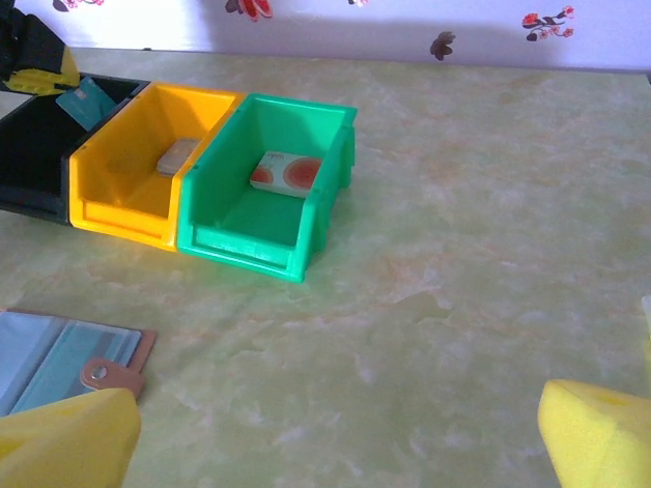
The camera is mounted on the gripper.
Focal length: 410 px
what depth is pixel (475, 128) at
About 500 mm
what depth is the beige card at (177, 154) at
About 473 mm
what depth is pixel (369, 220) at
About 415 mm
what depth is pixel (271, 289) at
About 370 mm
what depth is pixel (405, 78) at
About 581 mm
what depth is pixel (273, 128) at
About 444 mm
